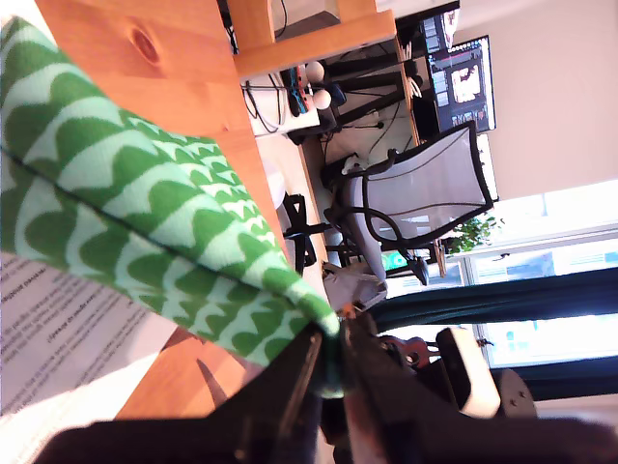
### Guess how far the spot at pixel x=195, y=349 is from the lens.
32.9 centimeters

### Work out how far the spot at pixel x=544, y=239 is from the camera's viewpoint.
323.9 centimeters

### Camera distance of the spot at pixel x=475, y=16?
256.7 centimeters

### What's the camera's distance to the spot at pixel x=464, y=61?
256.6 centimeters

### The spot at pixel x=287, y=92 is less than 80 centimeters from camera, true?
No

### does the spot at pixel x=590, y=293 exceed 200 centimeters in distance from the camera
Yes

